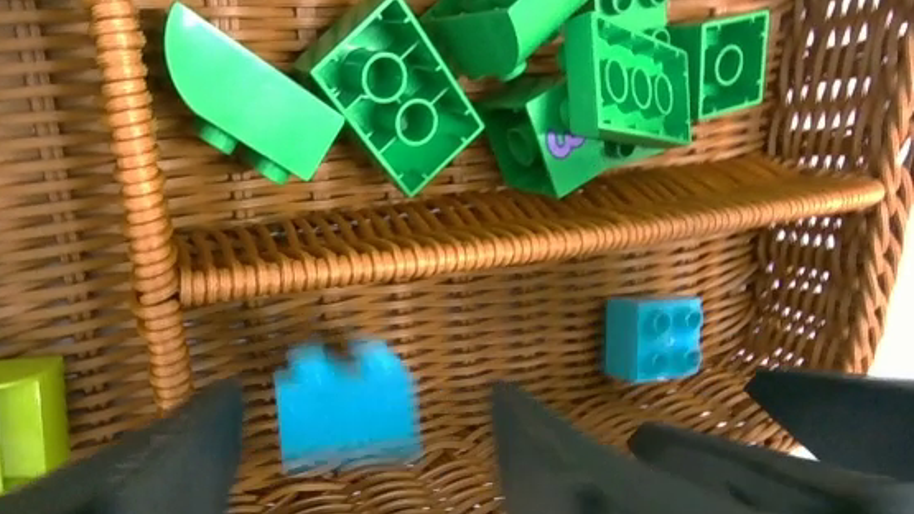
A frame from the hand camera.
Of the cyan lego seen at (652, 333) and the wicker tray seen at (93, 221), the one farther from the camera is the cyan lego.
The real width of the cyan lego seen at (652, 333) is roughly 36mm.
